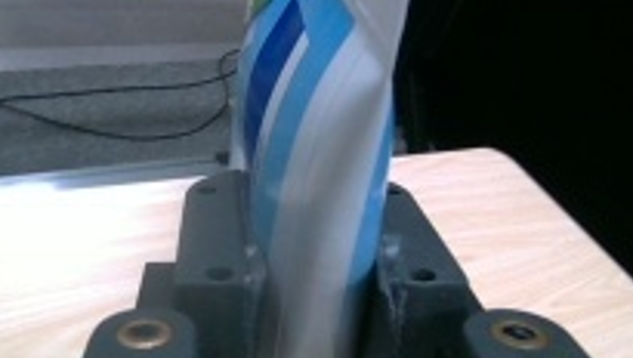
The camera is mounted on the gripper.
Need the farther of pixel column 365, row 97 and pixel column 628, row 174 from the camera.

That would be pixel column 628, row 174.

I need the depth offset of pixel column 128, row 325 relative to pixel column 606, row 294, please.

-49.7 cm.

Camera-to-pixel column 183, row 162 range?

Pixel column 183, row 162 sits about 145.3 cm away.

